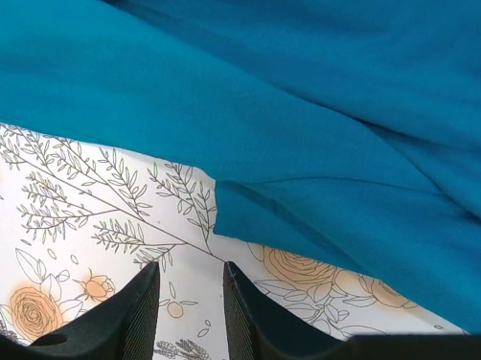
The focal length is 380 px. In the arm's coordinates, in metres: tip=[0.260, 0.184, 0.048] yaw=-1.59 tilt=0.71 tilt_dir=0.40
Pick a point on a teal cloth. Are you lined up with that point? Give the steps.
Teal cloth: pixel (337, 109)
Where the gripper would land if it went straight down: (216, 245)
Offset right in the picture ≈ 0.050 m
Offset up in the picture ≈ 0.061 m
Picture right, in the arm's axes = (cos(yaw), sin(yaw)) = (cos(-1.59), sin(-1.59)) = (-0.019, -1.000)
Picture up, in the arm's axes = (-sin(yaw), cos(yaw)) = (1.000, -0.019)
Move = offset right × picture right + offset up × picture up = 0.050 × (-0.019, -1.000) + 0.061 × (1.000, -0.019) = (0.060, -0.051) m
New position = tip + move = (0.260, 0.184) + (0.060, -0.051) = (0.320, 0.133) m
Length of the move = √(0.060² + (-0.051)²) = 0.079 m
Lined up (within 0.02 m)? 0.079 ≥ 0.02, so no
